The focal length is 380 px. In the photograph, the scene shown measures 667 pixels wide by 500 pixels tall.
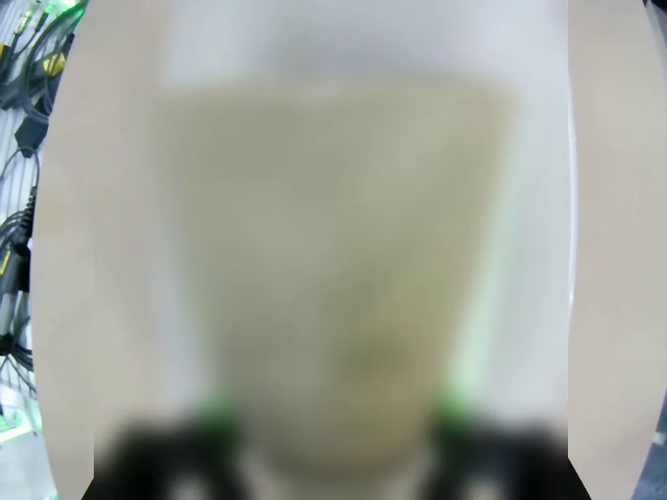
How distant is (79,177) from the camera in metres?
0.27

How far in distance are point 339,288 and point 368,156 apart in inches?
3.61

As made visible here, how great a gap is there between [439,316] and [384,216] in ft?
0.25

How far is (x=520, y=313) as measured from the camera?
0.799 ft

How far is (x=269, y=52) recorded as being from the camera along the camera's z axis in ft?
0.84

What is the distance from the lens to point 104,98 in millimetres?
267

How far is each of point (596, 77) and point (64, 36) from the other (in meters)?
0.68

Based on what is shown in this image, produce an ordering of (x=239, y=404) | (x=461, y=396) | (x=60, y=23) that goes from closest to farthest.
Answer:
(x=461, y=396) < (x=239, y=404) < (x=60, y=23)

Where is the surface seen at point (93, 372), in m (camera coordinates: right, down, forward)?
(-0.208, 0.094, 0.270)

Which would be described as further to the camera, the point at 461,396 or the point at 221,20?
the point at 221,20

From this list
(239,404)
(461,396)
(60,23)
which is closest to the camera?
(461,396)

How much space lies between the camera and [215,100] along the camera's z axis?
10.19 inches

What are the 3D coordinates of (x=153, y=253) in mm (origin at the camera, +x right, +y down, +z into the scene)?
(-136, -7, 264)

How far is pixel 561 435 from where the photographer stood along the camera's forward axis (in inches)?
9.37

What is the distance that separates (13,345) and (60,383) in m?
0.29

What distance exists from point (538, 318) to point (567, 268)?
4.3 centimetres

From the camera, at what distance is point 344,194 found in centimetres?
25.2

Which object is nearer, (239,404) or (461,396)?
(461,396)

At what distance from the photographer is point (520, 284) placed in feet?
0.80

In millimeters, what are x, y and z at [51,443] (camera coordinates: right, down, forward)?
(-290, 185, 277)

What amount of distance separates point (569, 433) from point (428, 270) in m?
0.18

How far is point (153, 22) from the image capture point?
0.26 meters
